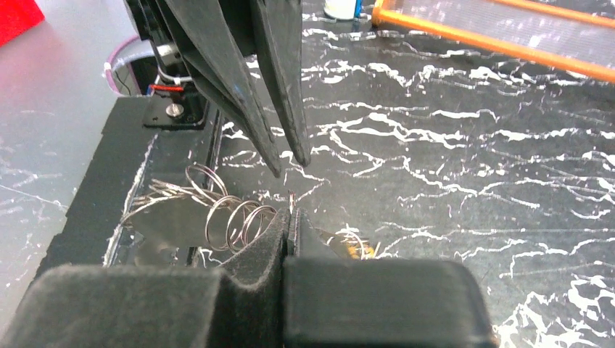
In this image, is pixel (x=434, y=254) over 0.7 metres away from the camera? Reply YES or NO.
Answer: NO.
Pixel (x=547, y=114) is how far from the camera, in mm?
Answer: 398 millimetres.
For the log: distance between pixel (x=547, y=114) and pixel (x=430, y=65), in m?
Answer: 0.163 metres.
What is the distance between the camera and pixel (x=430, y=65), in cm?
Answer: 45.4 centimetres.
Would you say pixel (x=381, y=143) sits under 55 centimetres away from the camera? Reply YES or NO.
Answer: YES.
